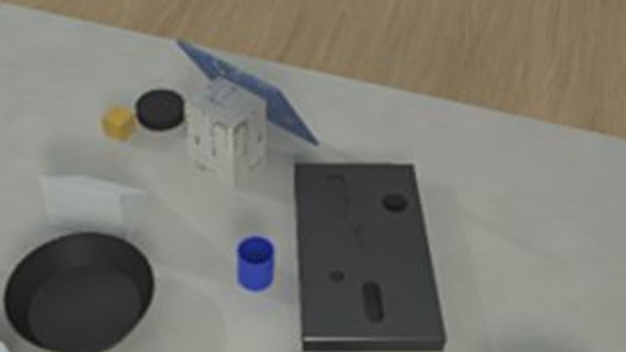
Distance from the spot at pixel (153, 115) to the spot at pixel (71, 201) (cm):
16 centimeters
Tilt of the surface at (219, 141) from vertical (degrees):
0 deg
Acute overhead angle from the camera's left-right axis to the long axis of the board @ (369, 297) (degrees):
87 deg
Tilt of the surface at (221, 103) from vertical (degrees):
90 deg
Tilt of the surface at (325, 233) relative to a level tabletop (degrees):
0 deg
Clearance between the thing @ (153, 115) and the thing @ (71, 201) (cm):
8 centimeters
